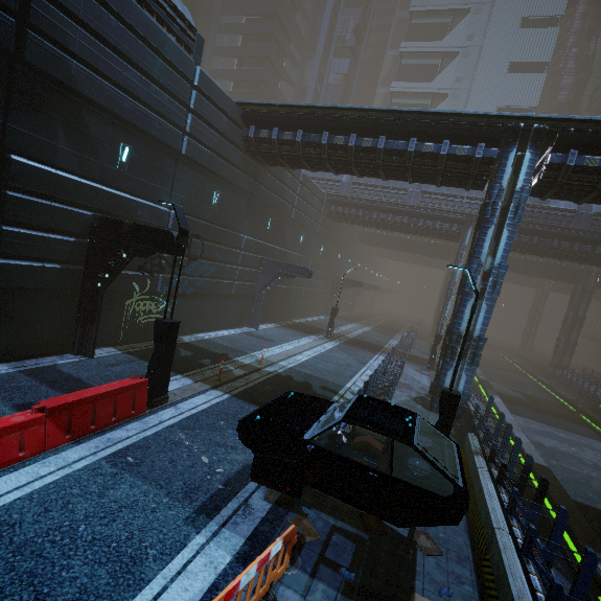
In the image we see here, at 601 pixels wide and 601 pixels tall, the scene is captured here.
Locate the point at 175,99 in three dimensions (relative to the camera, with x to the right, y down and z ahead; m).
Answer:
(-5.01, -8.01, 13.66)

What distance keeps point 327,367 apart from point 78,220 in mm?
12467

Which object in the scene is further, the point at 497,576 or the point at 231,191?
the point at 231,191

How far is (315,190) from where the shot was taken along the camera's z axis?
2827cm

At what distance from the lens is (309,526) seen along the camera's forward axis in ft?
20.4

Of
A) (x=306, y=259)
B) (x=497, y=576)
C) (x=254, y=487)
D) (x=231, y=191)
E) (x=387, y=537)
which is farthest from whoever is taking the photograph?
(x=306, y=259)

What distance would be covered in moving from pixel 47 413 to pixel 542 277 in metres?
46.5

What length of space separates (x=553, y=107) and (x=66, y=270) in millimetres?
91978

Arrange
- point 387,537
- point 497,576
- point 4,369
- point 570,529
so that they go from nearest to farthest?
1. point 497,576
2. point 387,537
3. point 570,529
4. point 4,369

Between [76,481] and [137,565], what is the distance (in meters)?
2.26

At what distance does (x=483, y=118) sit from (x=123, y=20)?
1320 cm

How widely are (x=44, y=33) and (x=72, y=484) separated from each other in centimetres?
1122

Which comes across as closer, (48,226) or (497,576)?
(497,576)

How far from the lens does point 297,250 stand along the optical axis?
28.4 metres

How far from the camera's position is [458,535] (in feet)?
22.5

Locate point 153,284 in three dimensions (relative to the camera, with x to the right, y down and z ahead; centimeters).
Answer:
(-636, -66, 1458)

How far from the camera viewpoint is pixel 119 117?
38.1ft

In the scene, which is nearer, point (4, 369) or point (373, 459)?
point (373, 459)

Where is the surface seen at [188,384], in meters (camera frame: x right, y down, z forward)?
(-3.87, 2.92, 11.59)

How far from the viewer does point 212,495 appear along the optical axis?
648 cm

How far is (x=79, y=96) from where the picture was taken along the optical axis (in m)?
10.4

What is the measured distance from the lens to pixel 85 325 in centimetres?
1180

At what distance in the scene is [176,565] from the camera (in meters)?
4.90
